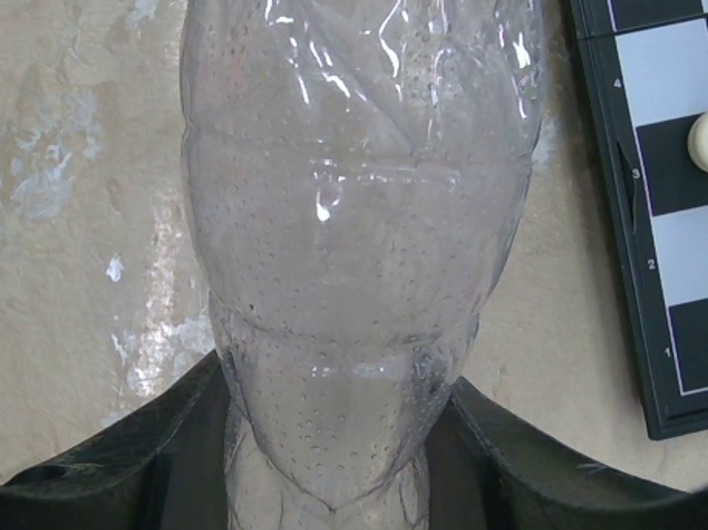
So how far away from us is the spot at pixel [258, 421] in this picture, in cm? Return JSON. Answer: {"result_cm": 9.3}
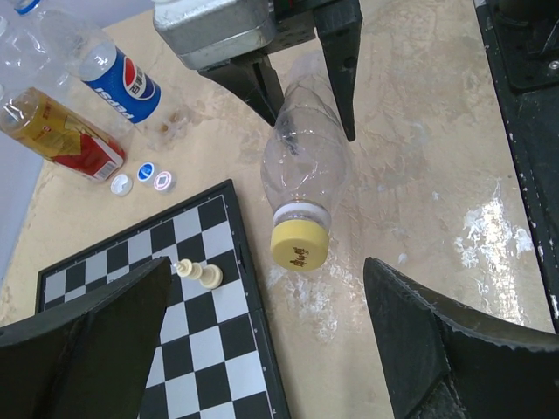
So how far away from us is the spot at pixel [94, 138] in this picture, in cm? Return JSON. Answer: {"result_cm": 47.1}
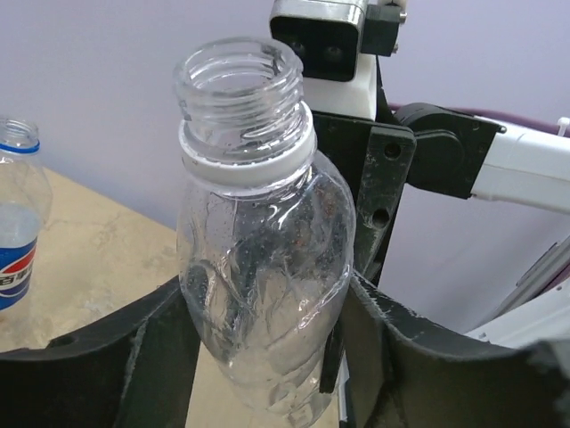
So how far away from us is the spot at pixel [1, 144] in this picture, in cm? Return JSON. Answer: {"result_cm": 23.5}
